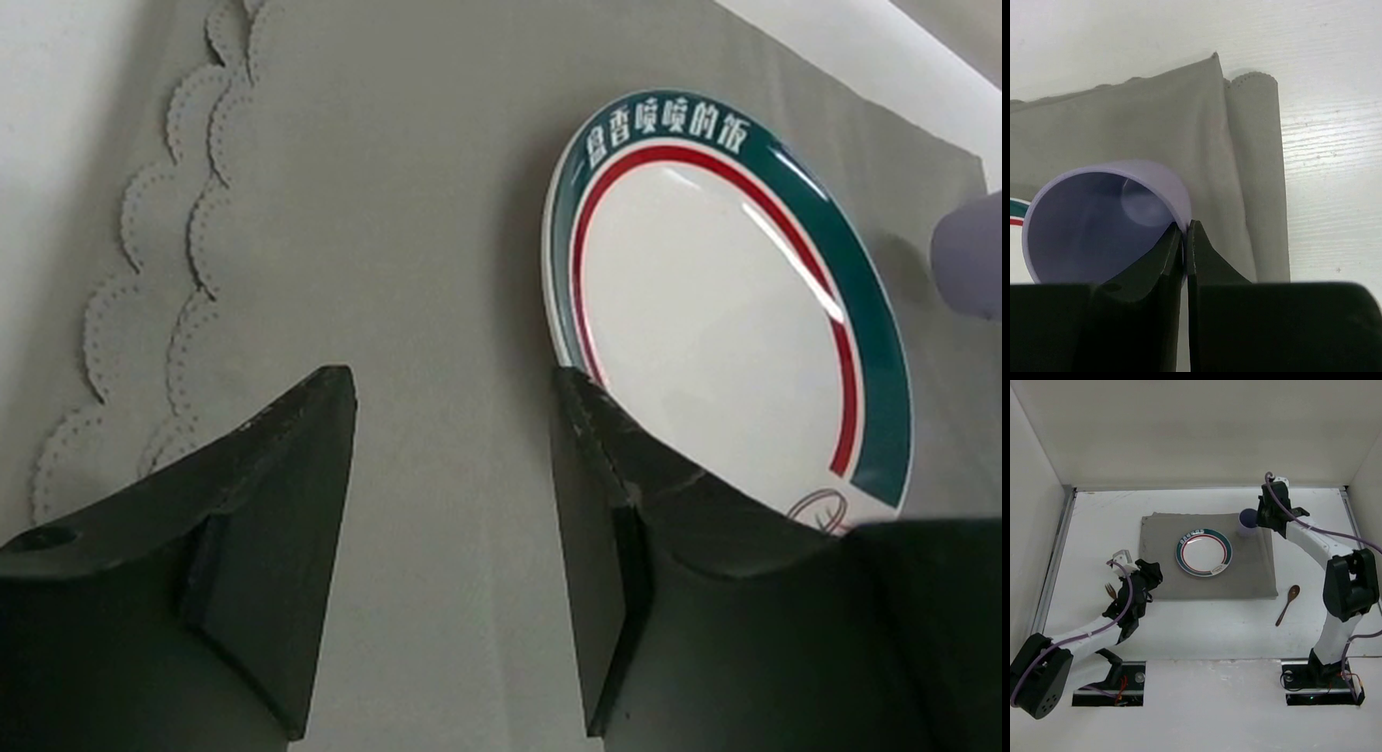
> How far does the hand need to go straight ahead to be even with the plate at (x=727, y=305) (centimeters)? No need to be exact.
13 cm
> Which side of the fingers is the plate at (x=727, y=305) on, and how far over (centimeters)? No need to be exact.
right by 10 cm
